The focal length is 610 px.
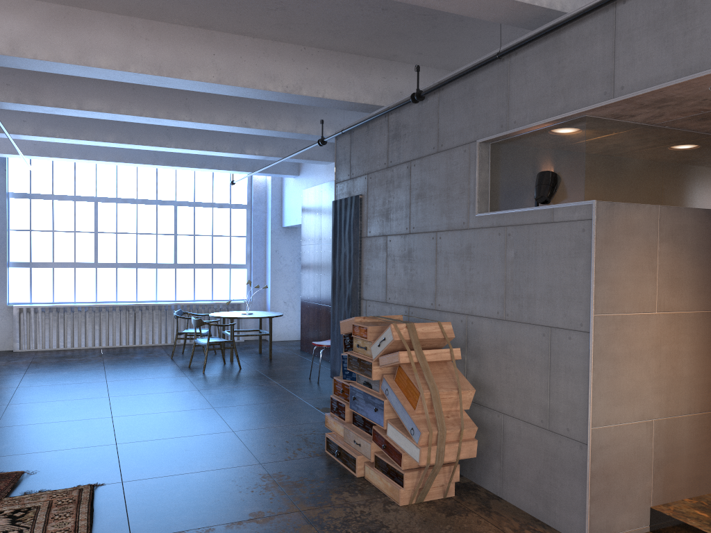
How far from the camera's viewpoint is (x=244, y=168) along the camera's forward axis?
1186 cm

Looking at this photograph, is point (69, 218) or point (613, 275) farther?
point (69, 218)

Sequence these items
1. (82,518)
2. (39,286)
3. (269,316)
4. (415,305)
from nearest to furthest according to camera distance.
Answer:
(82,518), (415,305), (269,316), (39,286)

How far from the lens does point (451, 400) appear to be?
4.46 m

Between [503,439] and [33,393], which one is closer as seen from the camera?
[503,439]

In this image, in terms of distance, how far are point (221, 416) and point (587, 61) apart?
17.2ft

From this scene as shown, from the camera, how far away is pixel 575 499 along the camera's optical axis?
3892 millimetres

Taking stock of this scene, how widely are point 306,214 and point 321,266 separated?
1337 mm

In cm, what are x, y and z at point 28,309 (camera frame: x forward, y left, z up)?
(1176, 676, -56)

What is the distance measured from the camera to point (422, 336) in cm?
456

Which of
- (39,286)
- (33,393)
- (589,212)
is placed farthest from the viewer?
(39,286)

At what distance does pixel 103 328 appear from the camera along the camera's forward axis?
12.1 m

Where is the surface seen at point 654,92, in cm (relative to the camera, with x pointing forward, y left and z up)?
(343, -152, 105)

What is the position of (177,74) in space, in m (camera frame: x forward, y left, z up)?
(5.81, 1.93, 1.94)

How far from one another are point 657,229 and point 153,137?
768 centimetres

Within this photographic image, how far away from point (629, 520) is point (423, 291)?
2535 mm

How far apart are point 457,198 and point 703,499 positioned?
284cm

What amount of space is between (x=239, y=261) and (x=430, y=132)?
8.85 meters

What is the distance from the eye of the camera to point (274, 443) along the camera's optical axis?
5889 mm

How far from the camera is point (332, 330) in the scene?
7638 millimetres

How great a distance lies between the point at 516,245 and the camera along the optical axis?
4.42 metres

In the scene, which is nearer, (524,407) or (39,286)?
(524,407)

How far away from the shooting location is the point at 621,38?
3.55 metres
